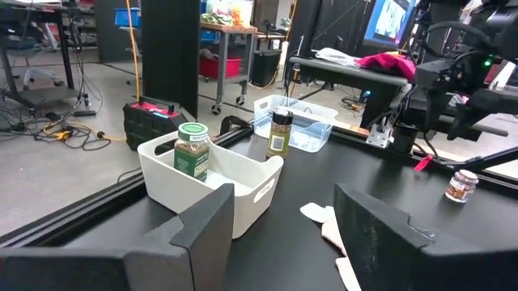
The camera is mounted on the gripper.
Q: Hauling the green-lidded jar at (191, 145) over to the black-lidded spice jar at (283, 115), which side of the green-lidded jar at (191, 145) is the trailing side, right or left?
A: left
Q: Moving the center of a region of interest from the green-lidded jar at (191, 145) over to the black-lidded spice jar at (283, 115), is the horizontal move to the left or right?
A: right
